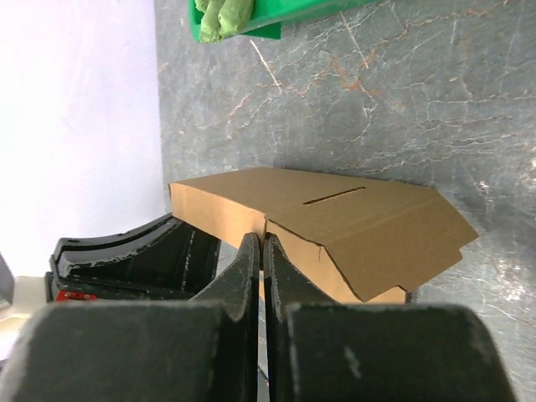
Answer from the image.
The cardboard box near (369,239) is out of line with the gripper, and to fix that it must be moved in the image to the left.
direction to move the cardboard box near (369,239) to reach the green vegetable crate near (270,14), left or right: left
Toward the cardboard box near (369,239), the green vegetable crate near (270,14) must move in the image in this vertical direction: down.
